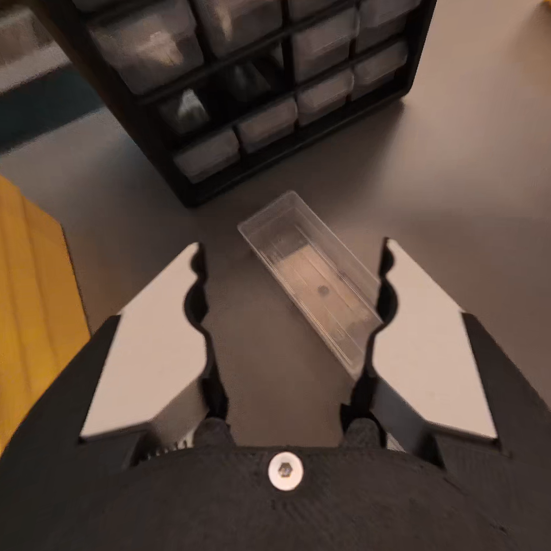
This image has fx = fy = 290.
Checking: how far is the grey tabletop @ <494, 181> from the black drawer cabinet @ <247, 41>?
0.241 metres
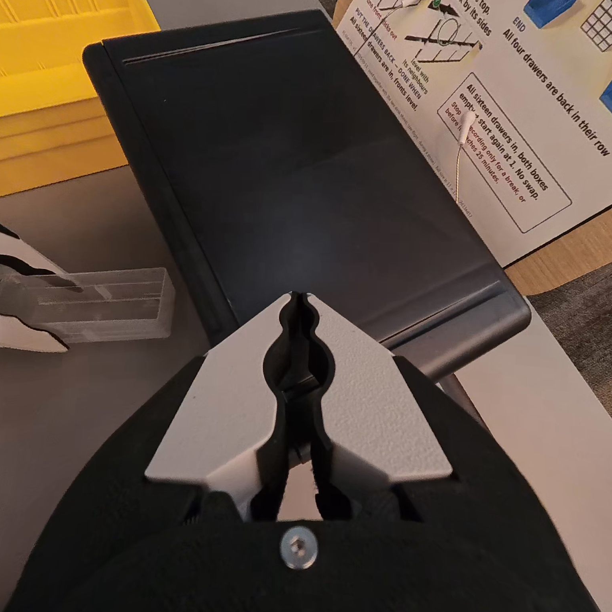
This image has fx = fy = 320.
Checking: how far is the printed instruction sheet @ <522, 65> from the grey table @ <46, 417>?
0.494 metres
